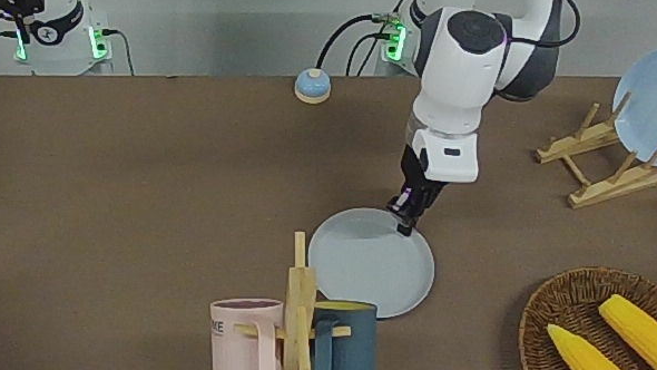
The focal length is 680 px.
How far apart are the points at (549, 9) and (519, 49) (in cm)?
6.2
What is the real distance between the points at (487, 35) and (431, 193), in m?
0.267
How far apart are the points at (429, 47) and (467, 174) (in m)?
0.170
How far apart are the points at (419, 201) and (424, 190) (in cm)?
1.9
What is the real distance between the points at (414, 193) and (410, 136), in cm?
8.8
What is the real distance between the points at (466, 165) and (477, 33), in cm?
16.3
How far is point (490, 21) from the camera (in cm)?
81.4
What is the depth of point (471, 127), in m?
0.871
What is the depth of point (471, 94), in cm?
82.6
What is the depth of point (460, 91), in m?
0.825
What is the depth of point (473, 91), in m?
0.825
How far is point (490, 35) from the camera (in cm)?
80.0
